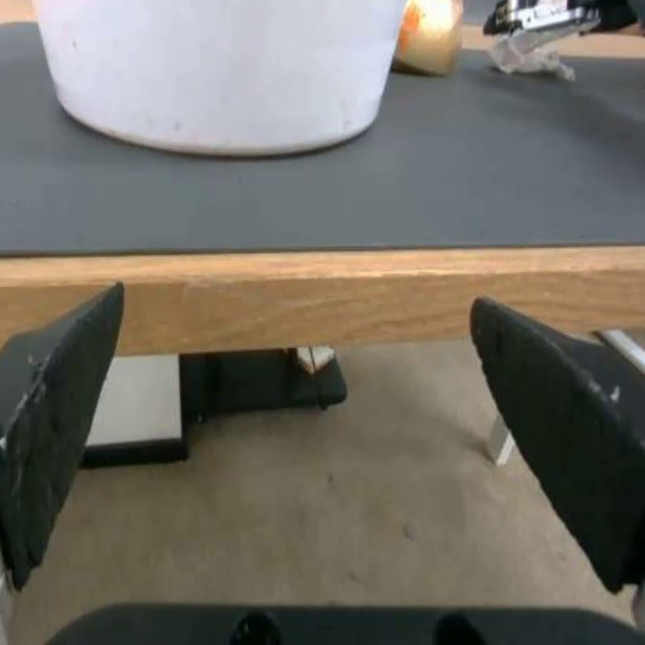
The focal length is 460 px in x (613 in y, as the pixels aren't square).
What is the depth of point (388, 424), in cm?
121.4
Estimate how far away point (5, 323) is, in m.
0.15
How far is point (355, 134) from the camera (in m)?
0.24
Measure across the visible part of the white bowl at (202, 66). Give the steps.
Physical span ≈ 17.3 cm
Opposite edges: (48, 66), (390, 66)
Apparent span = 390 - 48 = 342 px
